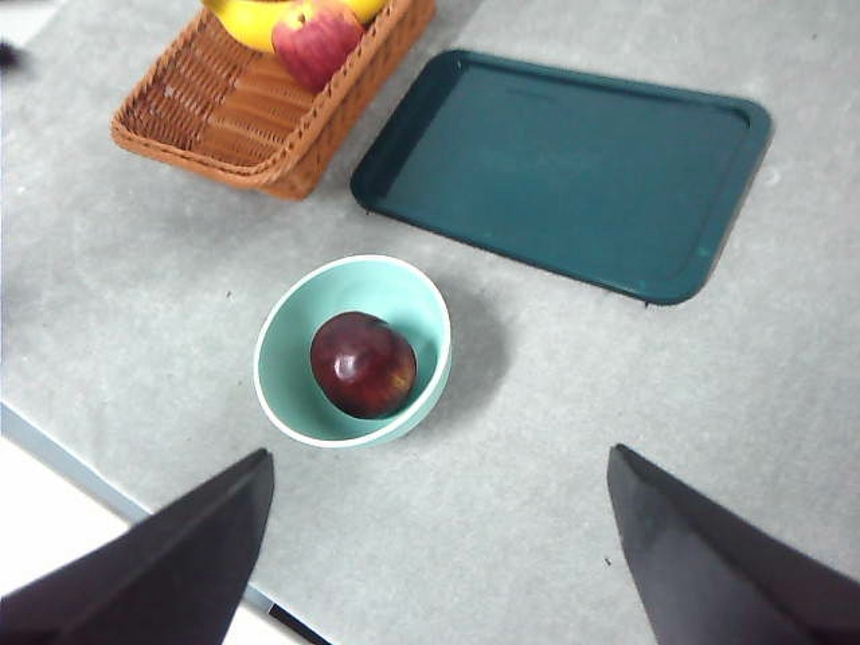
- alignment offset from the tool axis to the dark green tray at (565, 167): Right 3.4 inches / up 0.7 inches
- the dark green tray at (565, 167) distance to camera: 16.8 inches
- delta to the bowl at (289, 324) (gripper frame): Left 3.8 inches / down 2.8 inches / forward 10.1 inches
